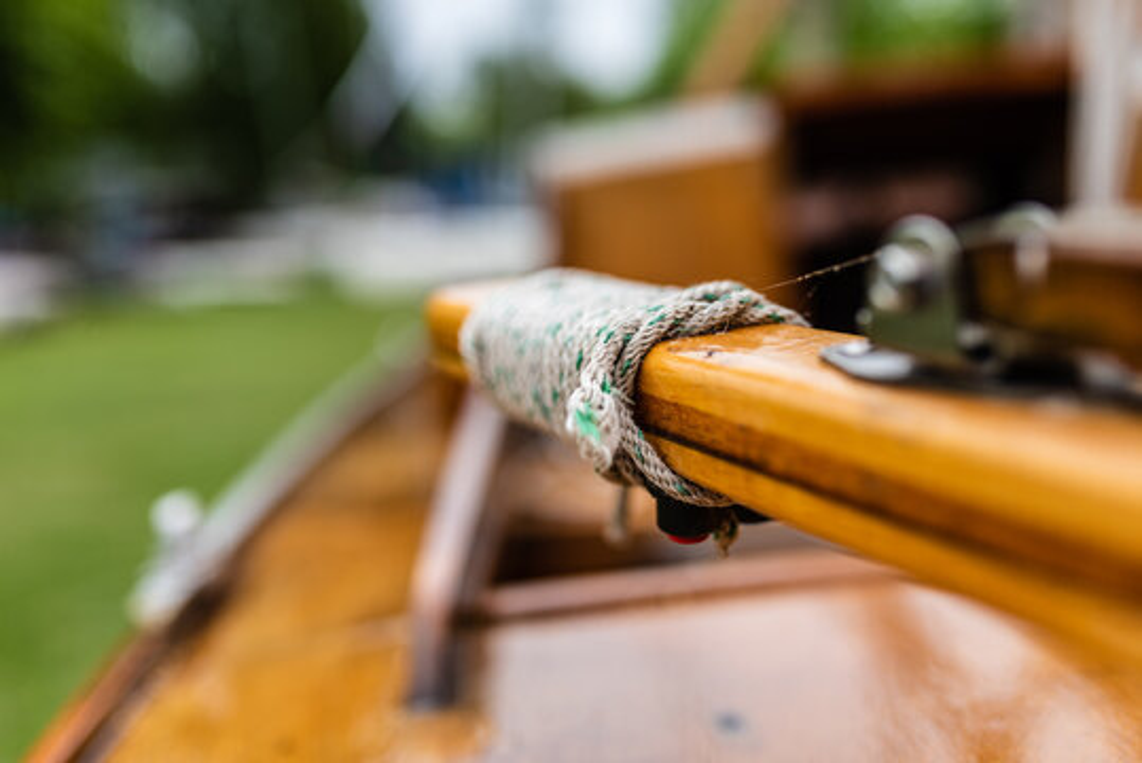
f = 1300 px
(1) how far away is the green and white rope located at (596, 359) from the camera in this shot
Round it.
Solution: roughly 13 in
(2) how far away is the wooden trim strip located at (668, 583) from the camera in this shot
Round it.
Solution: roughly 24 in
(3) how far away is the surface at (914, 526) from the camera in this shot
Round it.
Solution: roughly 10 in
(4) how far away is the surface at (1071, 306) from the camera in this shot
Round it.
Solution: roughly 11 in
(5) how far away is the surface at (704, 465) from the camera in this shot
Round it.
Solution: roughly 12 in
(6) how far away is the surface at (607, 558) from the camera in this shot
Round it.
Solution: roughly 33 in
